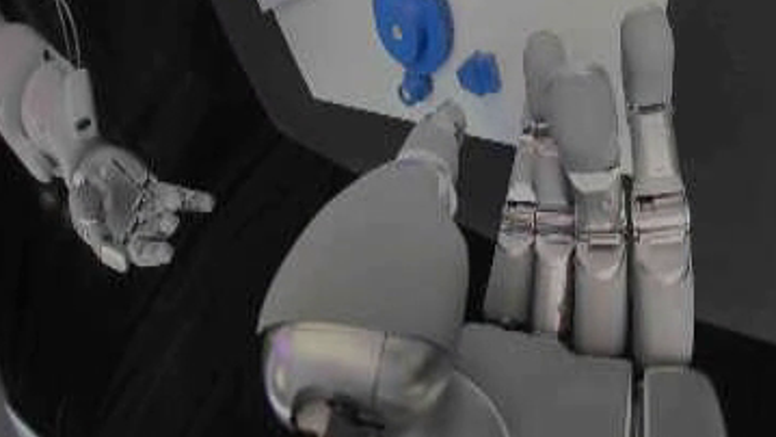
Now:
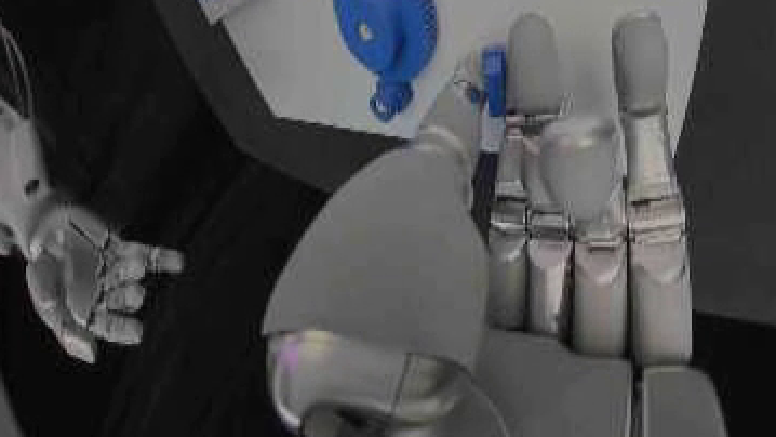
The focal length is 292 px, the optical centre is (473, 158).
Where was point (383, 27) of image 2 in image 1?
[410, 29]
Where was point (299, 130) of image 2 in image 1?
[334, 112]
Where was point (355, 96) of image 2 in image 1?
[385, 84]
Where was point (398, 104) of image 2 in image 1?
[420, 93]
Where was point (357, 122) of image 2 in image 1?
[384, 107]
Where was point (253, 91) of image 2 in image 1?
[295, 74]
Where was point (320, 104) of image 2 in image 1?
[356, 90]
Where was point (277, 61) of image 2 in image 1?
[320, 49]
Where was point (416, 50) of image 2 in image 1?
[436, 50]
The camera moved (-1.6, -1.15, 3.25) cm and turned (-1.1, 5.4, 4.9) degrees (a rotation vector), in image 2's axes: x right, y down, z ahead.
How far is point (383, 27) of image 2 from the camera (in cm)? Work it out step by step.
In image 1: (410, 29)
Lens distortion: too large to triangulate
Depth by eye ≈ 12.6 cm
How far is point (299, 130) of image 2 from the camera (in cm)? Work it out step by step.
In image 1: (334, 112)
Lens distortion: too large to triangulate
Depth by eye ≈ 31.7 cm
